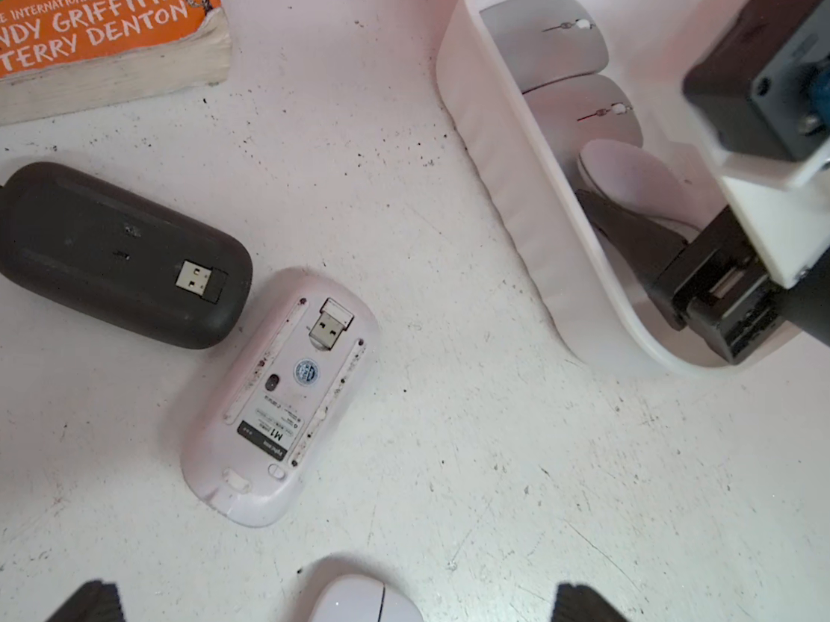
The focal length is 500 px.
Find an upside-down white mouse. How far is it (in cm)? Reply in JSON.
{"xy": [277, 393], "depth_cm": 22.2}
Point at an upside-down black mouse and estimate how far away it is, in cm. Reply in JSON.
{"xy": [116, 255], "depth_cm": 21.9}
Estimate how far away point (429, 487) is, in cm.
25.5
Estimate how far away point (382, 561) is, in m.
0.241
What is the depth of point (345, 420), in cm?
25.3
